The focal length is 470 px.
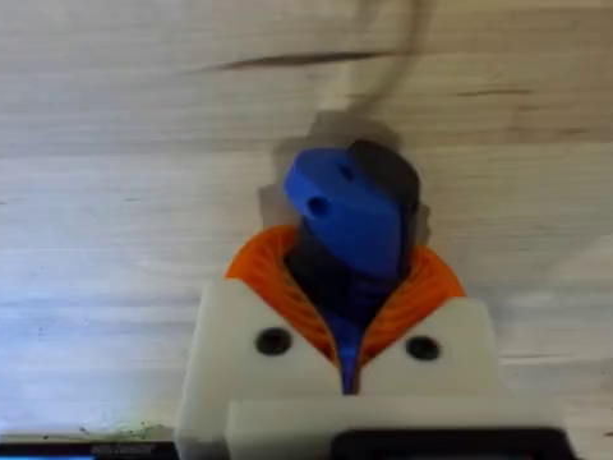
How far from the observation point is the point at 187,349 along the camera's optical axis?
10.40 inches

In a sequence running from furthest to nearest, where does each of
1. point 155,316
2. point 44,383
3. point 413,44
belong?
1. point 44,383
2. point 155,316
3. point 413,44

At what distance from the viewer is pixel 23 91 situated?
0.17m

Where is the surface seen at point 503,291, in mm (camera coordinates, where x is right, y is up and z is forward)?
(96, -30, 221)

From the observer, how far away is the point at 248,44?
15.5 cm

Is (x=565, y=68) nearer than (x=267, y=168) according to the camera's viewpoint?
Yes

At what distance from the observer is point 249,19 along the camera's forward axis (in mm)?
150

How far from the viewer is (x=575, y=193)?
182 millimetres

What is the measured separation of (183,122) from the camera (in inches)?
6.92

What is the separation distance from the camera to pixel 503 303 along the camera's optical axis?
0.738ft

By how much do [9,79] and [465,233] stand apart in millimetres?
183

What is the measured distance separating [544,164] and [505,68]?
44 mm

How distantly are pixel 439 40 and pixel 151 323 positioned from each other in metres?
0.20

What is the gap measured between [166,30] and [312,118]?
56 millimetres

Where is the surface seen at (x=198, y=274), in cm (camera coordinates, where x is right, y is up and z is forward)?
(-5.1, -2.1, 22.6)

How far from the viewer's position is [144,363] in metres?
0.28

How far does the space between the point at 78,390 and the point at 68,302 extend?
0.270ft

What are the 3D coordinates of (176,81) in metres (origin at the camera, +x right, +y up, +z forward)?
(-0.045, 0.052, 0.166)

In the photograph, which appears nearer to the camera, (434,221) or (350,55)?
(350,55)

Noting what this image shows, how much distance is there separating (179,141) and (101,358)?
157mm

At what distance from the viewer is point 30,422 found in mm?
325

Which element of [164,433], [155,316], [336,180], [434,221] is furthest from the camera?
[164,433]
